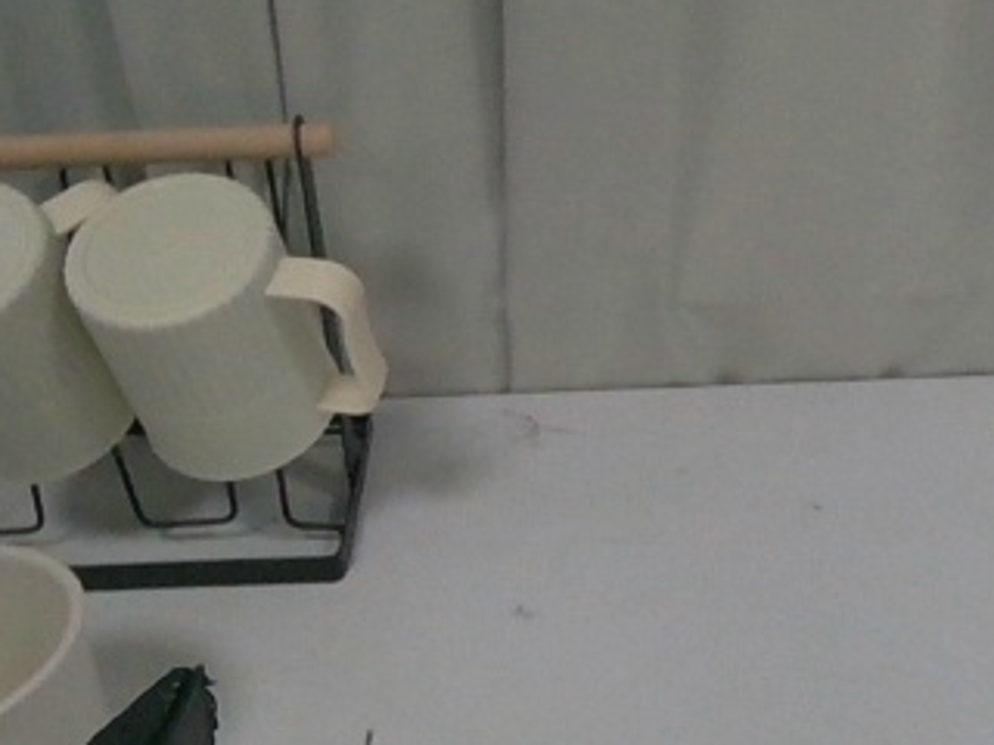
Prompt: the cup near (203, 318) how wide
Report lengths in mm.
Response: Around 86 millimeters, I'd say.

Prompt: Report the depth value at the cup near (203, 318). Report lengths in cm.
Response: 41.7 centimeters.

